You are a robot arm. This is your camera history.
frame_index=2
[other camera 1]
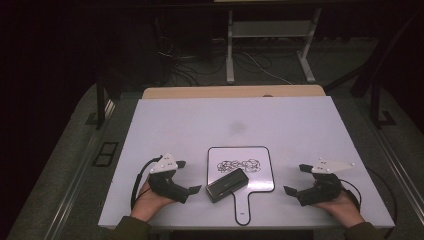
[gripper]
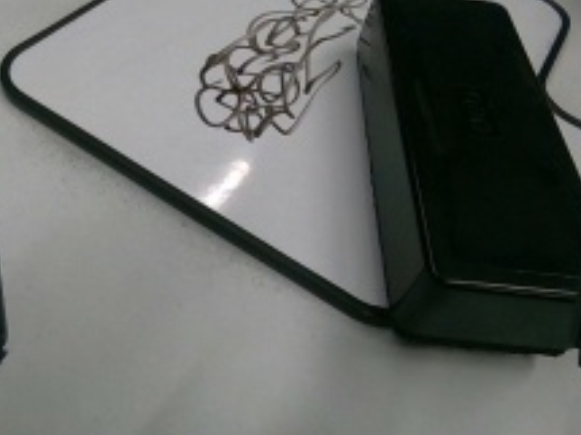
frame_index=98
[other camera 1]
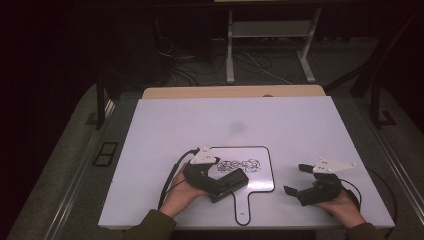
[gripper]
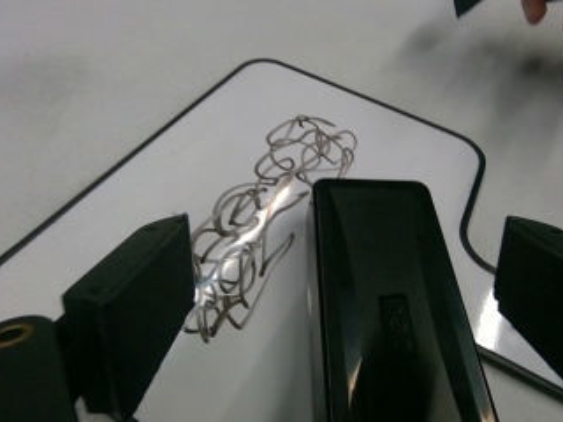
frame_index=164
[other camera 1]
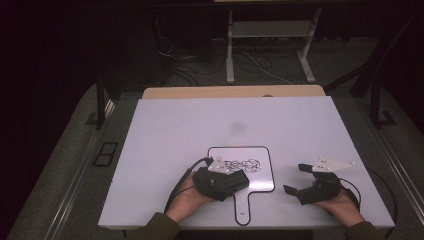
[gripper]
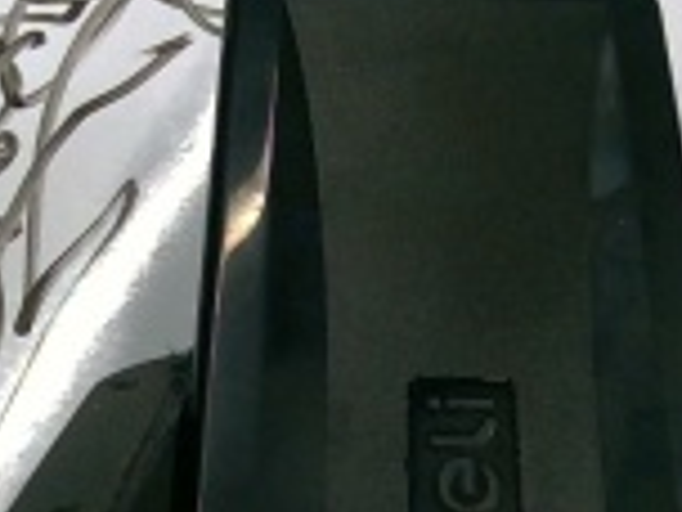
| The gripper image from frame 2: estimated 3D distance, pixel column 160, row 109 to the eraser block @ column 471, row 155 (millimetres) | 97 |
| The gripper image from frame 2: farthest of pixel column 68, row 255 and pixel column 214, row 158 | pixel column 214, row 158 |
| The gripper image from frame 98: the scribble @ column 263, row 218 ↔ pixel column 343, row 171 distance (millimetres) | 51 |
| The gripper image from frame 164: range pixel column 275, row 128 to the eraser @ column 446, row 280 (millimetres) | 21 |
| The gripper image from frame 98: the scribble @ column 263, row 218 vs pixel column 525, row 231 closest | pixel column 525, row 231 |
